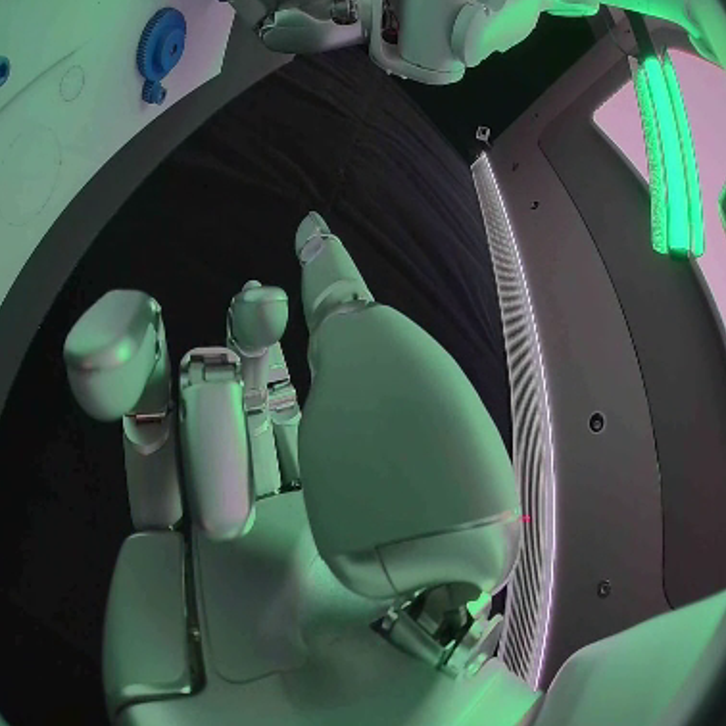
Between the surface at (511,365) and the surface at (509,116), how far is it? No need to be exact.
2.5 m
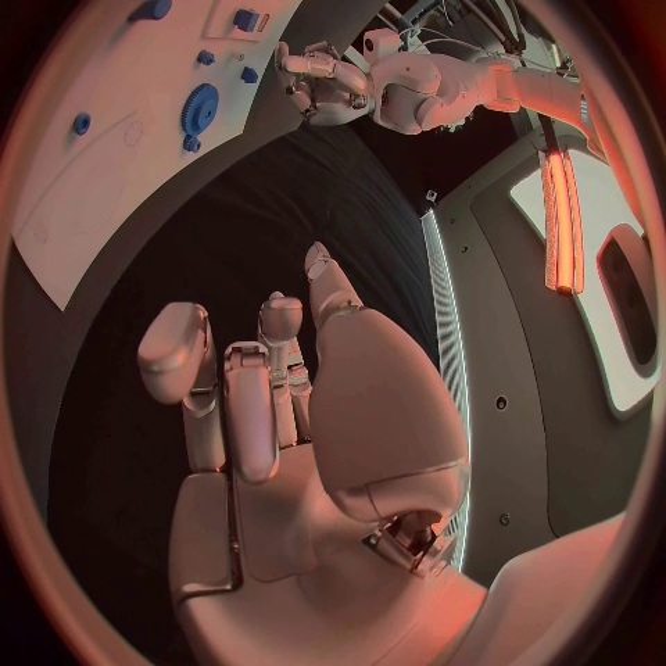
Between the surface at (196,189) and the surface at (440,183), how far is it? No need to be exact.
3.4 m
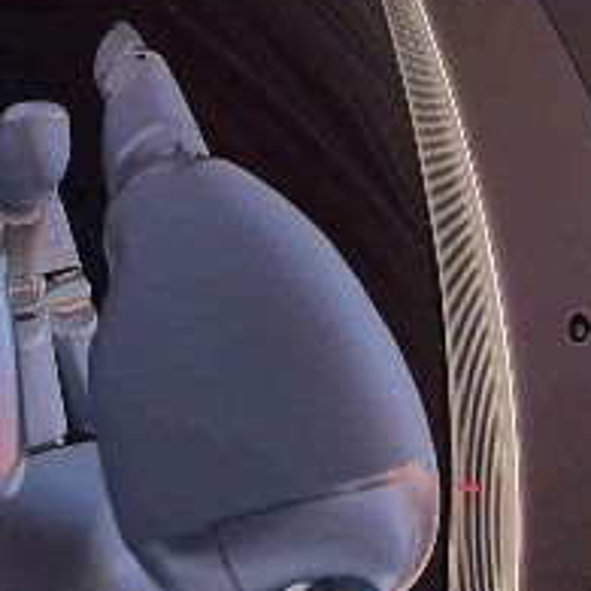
Between the surface at (437,86) and the surface at (389,204), how far is it? No need to be exact.
0.7 m
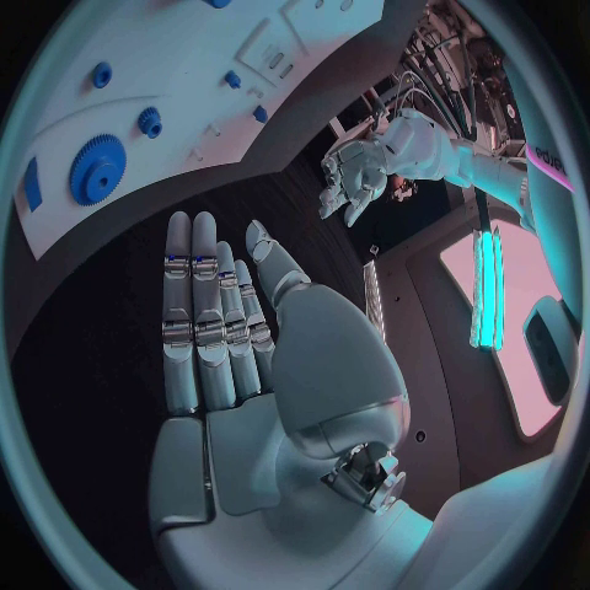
Between the surface at (387,325) and the surface at (363,129), how far is it? No need to be exact.
1.7 m
